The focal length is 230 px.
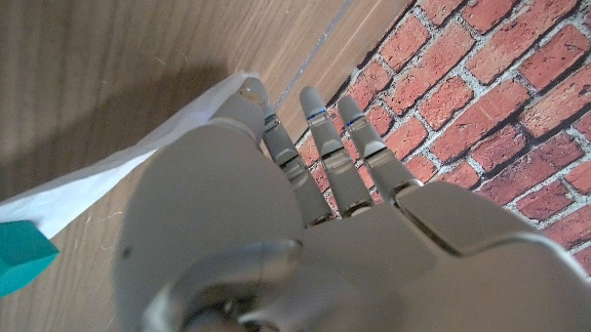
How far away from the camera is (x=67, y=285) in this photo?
0.214 metres

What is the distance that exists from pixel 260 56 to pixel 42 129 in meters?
0.139

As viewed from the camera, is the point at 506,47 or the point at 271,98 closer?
the point at 271,98

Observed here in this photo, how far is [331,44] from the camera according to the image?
0.972ft

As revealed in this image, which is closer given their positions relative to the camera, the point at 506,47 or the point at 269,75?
the point at 269,75

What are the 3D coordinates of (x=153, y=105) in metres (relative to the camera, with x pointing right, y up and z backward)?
(-0.086, 0.034, -0.140)

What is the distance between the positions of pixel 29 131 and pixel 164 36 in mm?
68

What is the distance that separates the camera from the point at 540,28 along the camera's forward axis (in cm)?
38.9

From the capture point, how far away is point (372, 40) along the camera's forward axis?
44.6 cm

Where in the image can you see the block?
(10,260)

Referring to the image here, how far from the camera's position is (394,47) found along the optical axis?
0.468m

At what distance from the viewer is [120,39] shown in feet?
0.328

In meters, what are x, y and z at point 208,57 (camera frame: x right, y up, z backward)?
(-0.055, 0.064, -0.147)

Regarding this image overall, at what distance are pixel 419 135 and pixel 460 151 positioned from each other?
3.31 inches

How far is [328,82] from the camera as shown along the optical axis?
1.355 feet

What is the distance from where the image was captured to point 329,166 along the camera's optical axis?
4.77 inches

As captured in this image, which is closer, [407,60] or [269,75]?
[269,75]

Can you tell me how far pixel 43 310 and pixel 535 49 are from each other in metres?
0.747
